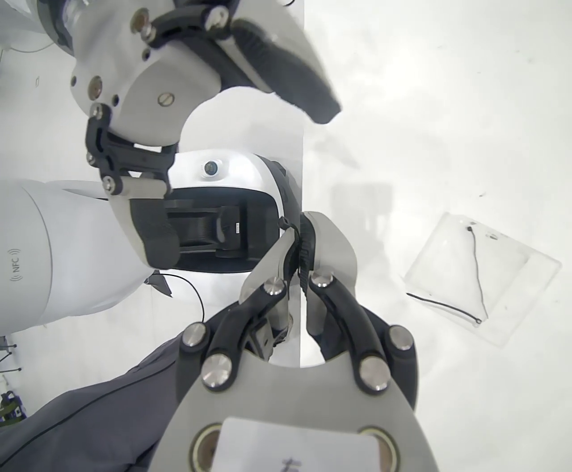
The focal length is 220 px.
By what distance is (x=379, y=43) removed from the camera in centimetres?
23.4

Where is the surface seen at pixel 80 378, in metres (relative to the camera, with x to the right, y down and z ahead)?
(-2.369, 1.762, 2.115)

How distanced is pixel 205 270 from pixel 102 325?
2051 millimetres

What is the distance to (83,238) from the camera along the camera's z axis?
0.31 m

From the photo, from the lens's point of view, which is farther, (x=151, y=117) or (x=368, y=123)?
(x=368, y=123)

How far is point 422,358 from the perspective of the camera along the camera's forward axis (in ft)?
0.77

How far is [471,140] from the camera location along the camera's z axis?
0.679 feet

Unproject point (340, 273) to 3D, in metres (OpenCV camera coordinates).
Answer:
(0.021, 0.020, 0.085)

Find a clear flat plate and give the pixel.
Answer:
[527, 272]

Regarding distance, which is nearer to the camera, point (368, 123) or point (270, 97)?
point (368, 123)

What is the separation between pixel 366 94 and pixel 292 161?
2.850ft

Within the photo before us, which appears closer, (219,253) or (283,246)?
(283,246)

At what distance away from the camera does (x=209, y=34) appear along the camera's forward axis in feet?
0.25

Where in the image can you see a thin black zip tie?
(283,223)

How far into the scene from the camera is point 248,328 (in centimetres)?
6.9

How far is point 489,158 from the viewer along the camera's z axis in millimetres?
202

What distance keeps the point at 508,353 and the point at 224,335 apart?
303 millimetres

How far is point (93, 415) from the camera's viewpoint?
34.7 cm

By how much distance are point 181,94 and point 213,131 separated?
1317 millimetres
